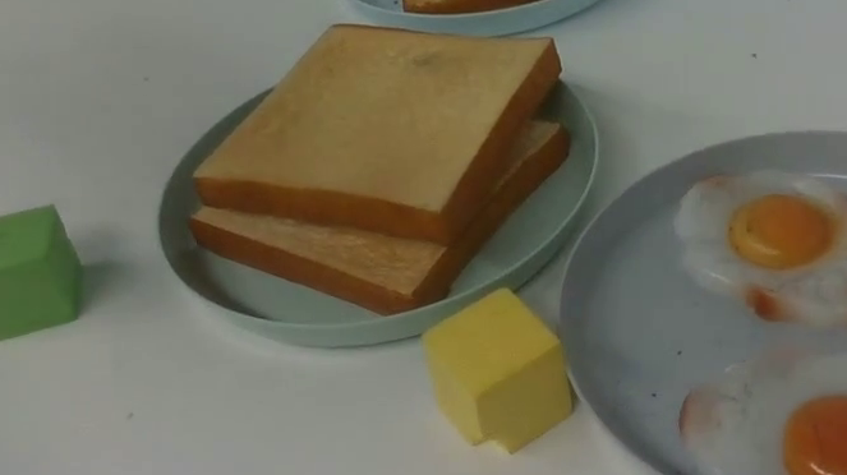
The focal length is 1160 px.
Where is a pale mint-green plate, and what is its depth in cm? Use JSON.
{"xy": [284, 310], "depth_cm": 45.2}
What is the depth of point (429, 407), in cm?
40.6
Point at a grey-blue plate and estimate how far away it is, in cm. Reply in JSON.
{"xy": [653, 333], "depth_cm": 41.6}
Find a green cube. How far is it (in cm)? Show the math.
Position in the image: (17, 266)
Edges: (4, 216), (35, 330)
Size in the image = √((35 - 4)² + (330 - 216)²) = 118 px
True size ≈ 4.8 cm
Depth = focal length · true size / size in the image = 1160 · 4.8 / 118 = 47.2 cm
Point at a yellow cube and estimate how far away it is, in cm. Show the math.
Position in the image: (495, 353)
Edges: (458, 313), (539, 434)
Size in the image = √((539 - 458)² + (434 - 313)²) = 146 px
True size ≈ 4.8 cm
Depth = focal length · true size / size in the image = 1160 · 4.8 / 146 = 38.1 cm
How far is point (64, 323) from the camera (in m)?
0.467
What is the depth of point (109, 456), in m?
0.408
